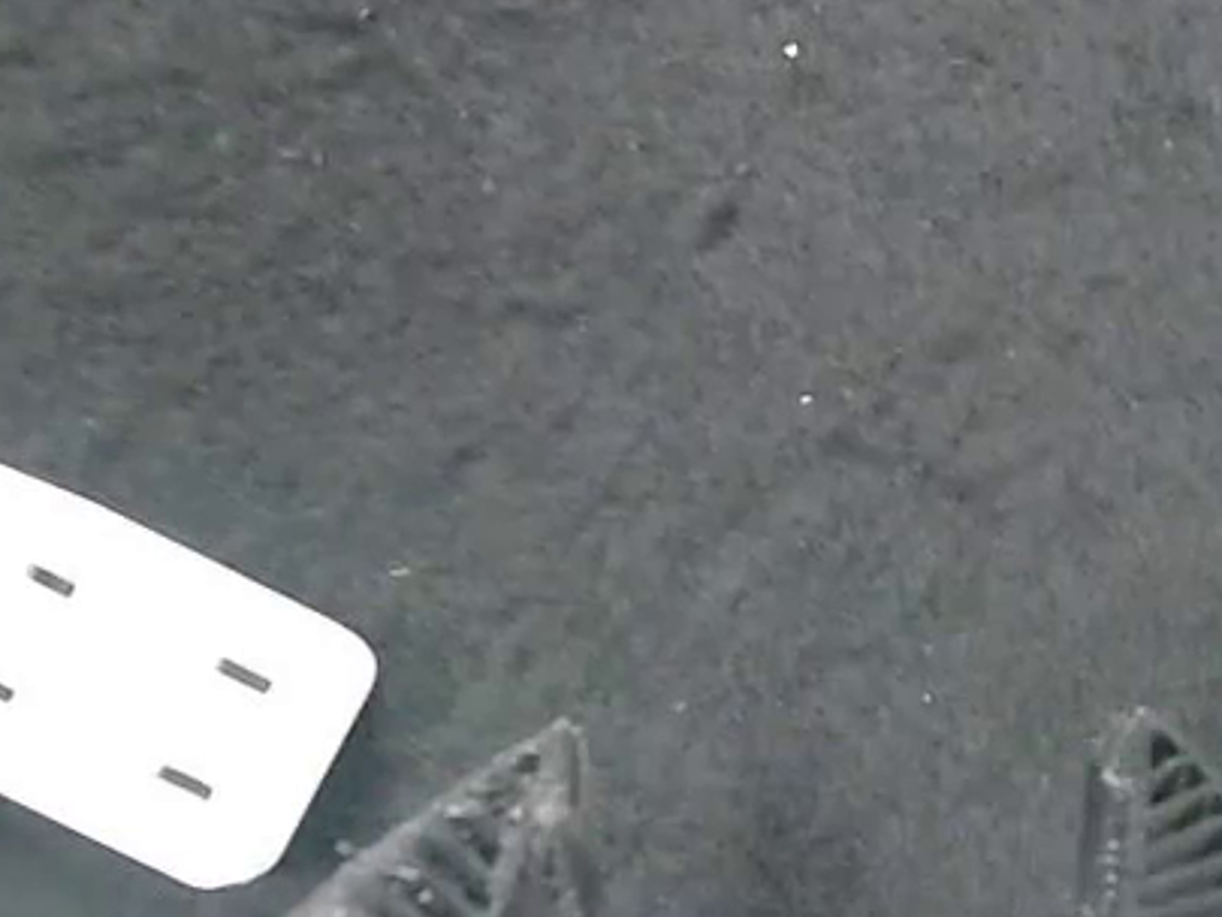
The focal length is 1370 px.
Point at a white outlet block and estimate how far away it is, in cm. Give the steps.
Pixel: (89, 665)
Endpoints: (2, 791), (137, 522)
Span in pixels = √((137 − 2)² + (791 − 522)²) = 301 px
Actual span ≈ 3.0 cm
Distance from the camera = focal length × actual span ÷ span in pixels = 1370 × 3.0 ÷ 301 = 13.7 cm
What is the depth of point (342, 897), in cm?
10.1
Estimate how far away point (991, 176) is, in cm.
17.8
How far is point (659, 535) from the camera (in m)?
0.17
